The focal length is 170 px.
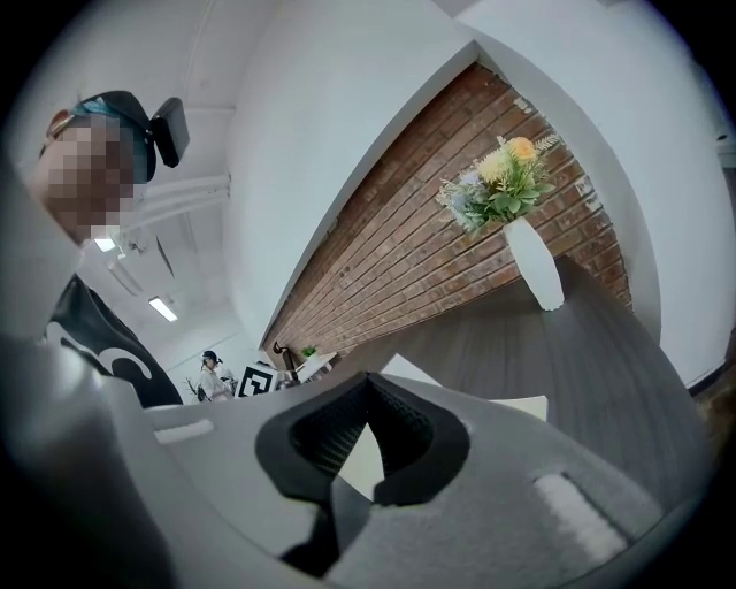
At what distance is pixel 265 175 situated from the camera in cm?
94.2

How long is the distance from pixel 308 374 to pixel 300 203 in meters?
1.292

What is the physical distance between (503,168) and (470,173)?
0.235 feet

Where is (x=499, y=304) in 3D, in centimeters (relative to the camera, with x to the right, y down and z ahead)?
(40.7, 4.2, 45.8)

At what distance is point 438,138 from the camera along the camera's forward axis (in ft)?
1.542

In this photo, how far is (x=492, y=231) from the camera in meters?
0.500

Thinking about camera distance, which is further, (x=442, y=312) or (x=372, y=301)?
(x=372, y=301)

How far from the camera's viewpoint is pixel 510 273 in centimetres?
50.9

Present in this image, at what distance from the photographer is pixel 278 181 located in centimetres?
87.4

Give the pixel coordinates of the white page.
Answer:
(518, 405)

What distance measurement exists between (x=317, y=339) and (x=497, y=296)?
1.527m

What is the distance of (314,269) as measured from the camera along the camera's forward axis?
1.208 metres

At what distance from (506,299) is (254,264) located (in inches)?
77.83

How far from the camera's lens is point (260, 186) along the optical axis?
102.7cm

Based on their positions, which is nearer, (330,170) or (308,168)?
(330,170)

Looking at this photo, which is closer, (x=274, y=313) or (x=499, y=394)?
(x=499, y=394)

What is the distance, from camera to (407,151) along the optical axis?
1.809 ft

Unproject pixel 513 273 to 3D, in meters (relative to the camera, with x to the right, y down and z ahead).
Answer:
(0.509, -0.060, 0.500)
